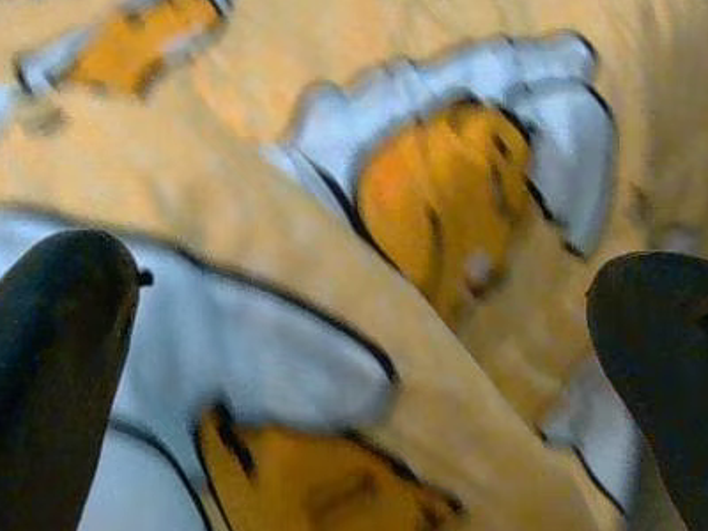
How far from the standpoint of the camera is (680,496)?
0.293ft

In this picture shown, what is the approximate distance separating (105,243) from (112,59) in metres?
0.40

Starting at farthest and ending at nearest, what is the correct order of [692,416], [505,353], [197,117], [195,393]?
1. [505,353]
2. [197,117]
3. [195,393]
4. [692,416]

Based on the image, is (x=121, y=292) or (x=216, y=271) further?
(x=216, y=271)

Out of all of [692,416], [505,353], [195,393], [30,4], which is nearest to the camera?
[692,416]

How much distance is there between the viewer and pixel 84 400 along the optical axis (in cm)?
8.2

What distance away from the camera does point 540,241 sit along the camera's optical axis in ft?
1.47

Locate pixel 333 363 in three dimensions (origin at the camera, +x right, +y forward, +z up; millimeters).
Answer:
(-10, 324, -43)

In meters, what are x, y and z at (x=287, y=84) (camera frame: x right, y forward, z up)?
(-0.040, 0.416, 0.107)

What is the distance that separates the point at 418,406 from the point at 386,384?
0.02 metres

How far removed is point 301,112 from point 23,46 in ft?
0.76

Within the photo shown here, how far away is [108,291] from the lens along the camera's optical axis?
0.09 metres

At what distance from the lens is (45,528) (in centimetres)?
7.2

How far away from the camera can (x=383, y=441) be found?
0.34 m

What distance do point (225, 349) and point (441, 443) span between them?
12.0cm

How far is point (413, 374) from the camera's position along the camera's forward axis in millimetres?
340

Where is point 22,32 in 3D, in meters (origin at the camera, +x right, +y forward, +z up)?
(-0.247, 0.508, 0.172)

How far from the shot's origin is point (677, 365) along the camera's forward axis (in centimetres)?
8.6

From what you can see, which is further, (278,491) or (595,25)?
(595,25)

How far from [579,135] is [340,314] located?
0.730ft

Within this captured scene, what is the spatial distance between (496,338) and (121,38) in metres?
0.32

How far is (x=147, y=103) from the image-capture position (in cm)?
40.1

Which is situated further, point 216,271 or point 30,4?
point 30,4
